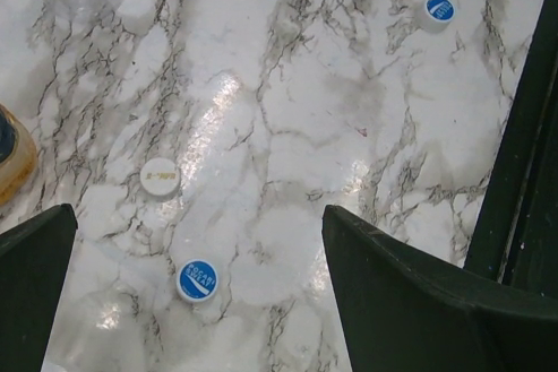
(1) Can you confirm the white cap at (435, 14) lies to the right of the end effector? Answer yes or no.
Solution: Yes.
(2) Along the direction of approach, how far does the white cap at (435, 14) lie ahead of the tips?
Solution: 261 mm.
